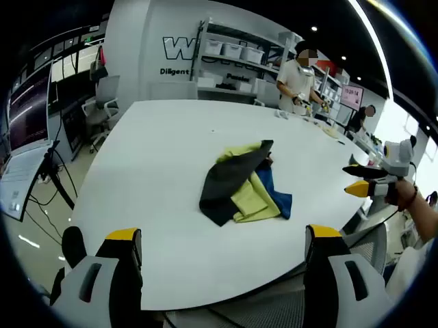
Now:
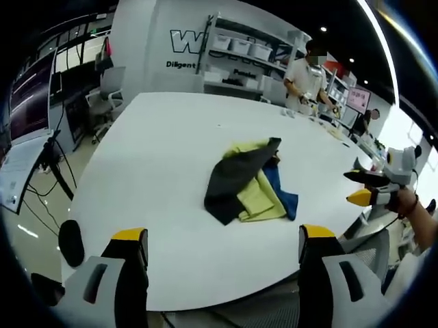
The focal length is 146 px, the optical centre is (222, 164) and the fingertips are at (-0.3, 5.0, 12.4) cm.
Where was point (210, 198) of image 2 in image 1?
[205, 201]
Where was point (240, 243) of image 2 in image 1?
[235, 243]
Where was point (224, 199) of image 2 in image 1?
[218, 201]
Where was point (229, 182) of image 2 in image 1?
[223, 185]
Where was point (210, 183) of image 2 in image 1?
[204, 187]
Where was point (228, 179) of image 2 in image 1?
[222, 182]
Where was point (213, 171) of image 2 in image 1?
[208, 175]
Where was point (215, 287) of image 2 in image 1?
[211, 286]
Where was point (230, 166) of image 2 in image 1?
[224, 170]
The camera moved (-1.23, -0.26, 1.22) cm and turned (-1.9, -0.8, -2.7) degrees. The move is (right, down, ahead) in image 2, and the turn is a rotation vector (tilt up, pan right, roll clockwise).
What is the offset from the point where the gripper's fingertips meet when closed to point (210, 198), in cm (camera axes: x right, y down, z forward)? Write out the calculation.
Match in image 1: (205, 201)
Lens distortion: small
Corrected for the turn = (205, 201) rotated by (1.9, 0.8, 2.7) degrees = (206, 195)
Disparity in x = 206 − 210 = -4 px, too small to triangulate
Depth ≈ 29.8 cm
Right of the camera ≈ -2.5 cm
Down from the camera ≈ 7.1 cm
Offset = (right, down, depth) − fingertips = (-2.5, 7.1, 29.8) − (-0.3, 5.0, 12.4) = (-2.2, 2.1, 17.4) cm
If I closed now, would that point be between the fingertips? no
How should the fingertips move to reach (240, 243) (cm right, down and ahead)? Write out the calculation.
Match in image 1: (235, 243)
Lens distortion: too large to triangulate
Depth ≈ 24.9 cm
Right of the camera ≈ 3.5 cm
Down from the camera ≈ 15.3 cm
Offset = (right, down, depth) − fingertips = (3.5, 15.3, 24.9) − (-0.3, 5.0, 12.4) = (3.8, 10.3, 12.5) cm
If I closed now, would that point be between the fingertips? no
